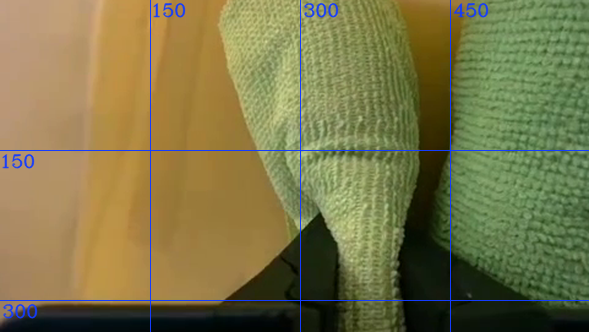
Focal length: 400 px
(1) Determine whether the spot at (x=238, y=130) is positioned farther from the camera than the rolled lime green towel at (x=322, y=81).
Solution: Yes.
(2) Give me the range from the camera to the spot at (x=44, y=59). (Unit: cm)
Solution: 13.3 centimetres.
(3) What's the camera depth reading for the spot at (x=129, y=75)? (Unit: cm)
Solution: 12.9 centimetres.
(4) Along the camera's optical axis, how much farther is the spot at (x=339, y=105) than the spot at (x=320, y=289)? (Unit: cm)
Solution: 2.5 centimetres.
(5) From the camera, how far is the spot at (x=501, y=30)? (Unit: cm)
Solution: 7.8 centimetres.
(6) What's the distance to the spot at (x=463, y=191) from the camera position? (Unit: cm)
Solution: 8.4 centimetres.
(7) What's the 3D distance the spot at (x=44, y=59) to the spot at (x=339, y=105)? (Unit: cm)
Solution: 10.4 centimetres.
